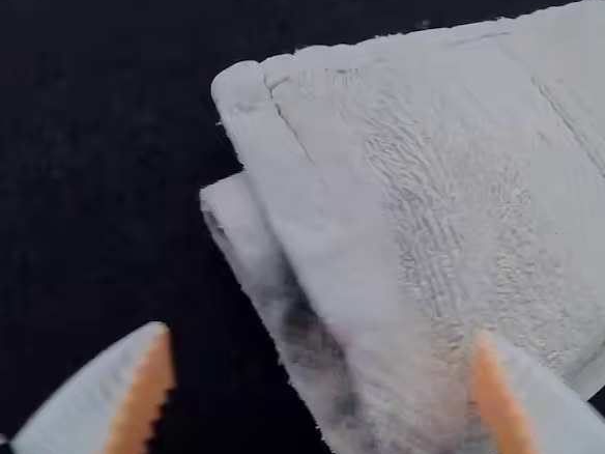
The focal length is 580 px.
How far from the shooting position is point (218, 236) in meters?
0.134

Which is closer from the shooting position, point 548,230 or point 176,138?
point 548,230

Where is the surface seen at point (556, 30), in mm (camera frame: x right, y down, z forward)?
(86, -68, 167)

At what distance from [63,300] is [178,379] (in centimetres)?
3.8

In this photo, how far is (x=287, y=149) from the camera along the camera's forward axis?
127 mm

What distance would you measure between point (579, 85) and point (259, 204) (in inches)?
4.37

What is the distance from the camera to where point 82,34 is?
0.167m

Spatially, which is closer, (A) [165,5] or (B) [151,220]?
(B) [151,220]

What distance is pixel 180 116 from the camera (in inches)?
6.07

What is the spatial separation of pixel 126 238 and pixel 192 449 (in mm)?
56

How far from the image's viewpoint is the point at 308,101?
0.438 ft

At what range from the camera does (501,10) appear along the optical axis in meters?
0.171

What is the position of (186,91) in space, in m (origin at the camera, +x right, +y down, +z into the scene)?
(-0.033, -0.039, 0.157)

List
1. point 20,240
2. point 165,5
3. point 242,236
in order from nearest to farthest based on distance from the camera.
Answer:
point 242,236 → point 20,240 → point 165,5

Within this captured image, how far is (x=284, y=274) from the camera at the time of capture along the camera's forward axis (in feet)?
0.390

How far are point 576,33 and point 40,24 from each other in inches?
7.42

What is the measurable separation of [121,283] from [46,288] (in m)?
0.023

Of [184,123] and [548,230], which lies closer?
[548,230]

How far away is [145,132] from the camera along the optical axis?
152mm

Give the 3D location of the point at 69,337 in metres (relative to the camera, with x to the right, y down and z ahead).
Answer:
(-0.060, 0.028, 0.132)

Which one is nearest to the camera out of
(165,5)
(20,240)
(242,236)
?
(242,236)

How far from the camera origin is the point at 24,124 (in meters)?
0.154
